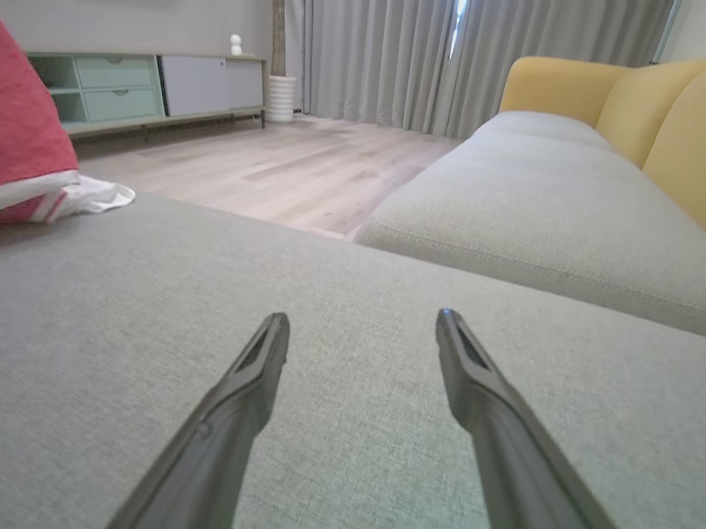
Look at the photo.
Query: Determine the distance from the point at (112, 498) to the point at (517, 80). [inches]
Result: 111.5 in
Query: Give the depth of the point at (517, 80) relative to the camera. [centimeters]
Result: 238.5 cm
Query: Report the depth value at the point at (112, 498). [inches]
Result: 5.1 in
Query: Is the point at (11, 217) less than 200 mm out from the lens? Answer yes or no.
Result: No
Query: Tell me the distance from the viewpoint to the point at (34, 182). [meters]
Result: 0.307 m
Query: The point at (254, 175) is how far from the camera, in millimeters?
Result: 1879 mm
